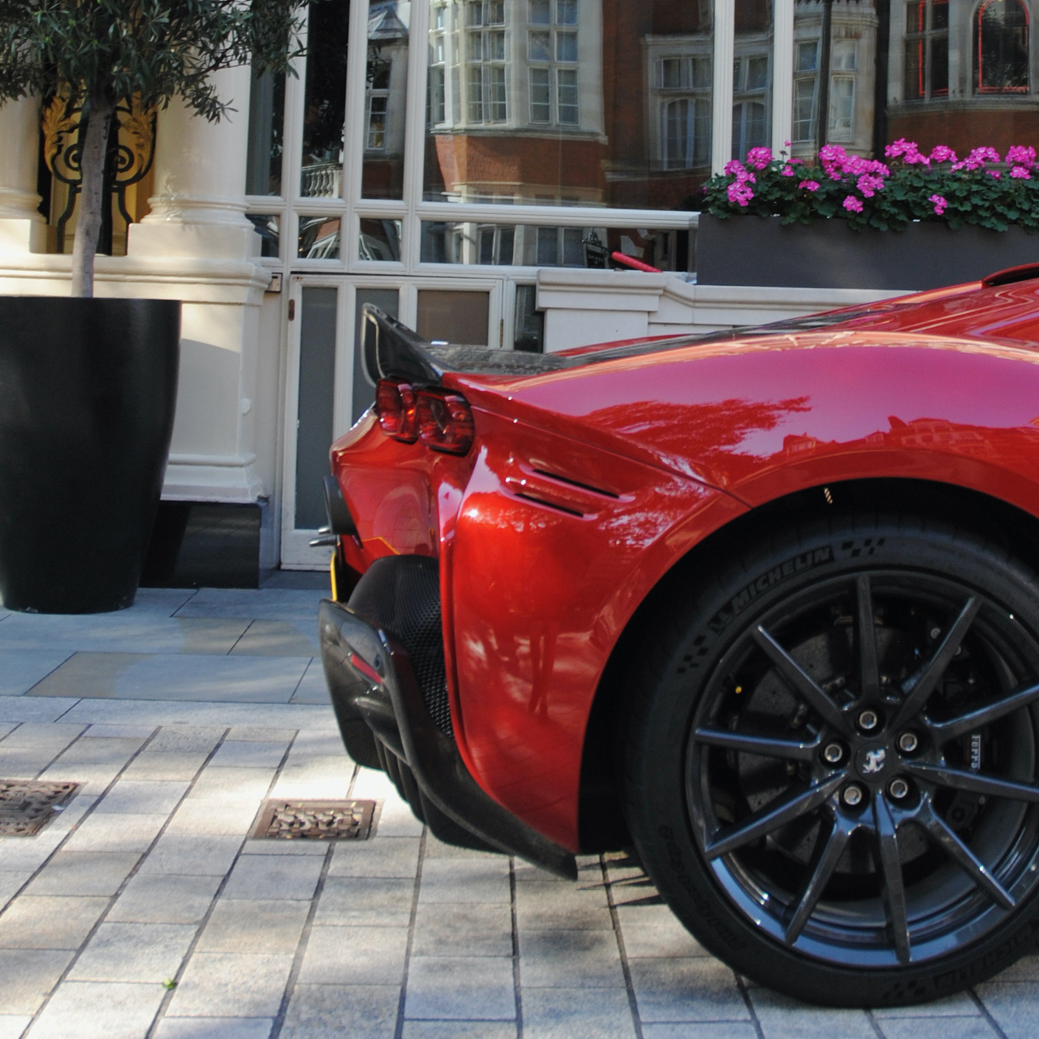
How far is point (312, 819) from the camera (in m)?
3.650
